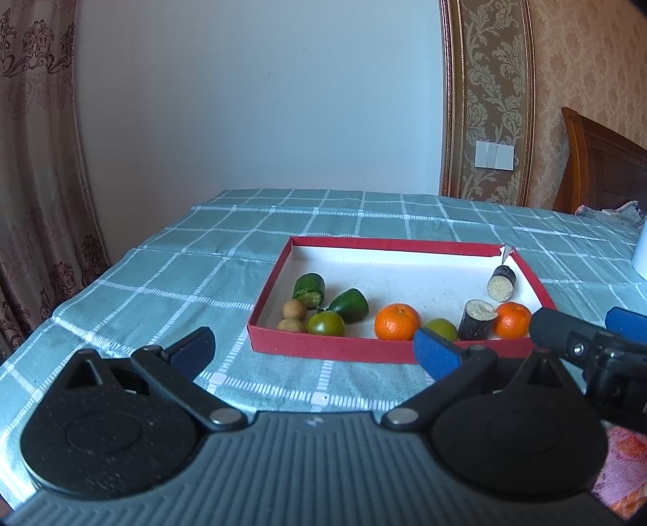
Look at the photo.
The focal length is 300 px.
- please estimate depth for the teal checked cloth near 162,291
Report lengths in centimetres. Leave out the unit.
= 36.3
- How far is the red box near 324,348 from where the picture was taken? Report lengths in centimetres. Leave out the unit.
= 25.0
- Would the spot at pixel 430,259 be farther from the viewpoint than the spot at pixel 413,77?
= No.
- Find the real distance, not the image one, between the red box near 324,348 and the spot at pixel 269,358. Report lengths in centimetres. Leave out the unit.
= 5.4
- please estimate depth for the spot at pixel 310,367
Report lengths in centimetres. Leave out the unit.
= 25.5
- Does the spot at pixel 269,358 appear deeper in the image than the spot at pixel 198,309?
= No.
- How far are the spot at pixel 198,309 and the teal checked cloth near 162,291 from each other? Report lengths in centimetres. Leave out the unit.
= 7.6
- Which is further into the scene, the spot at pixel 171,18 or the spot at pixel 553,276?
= spot at pixel 171,18
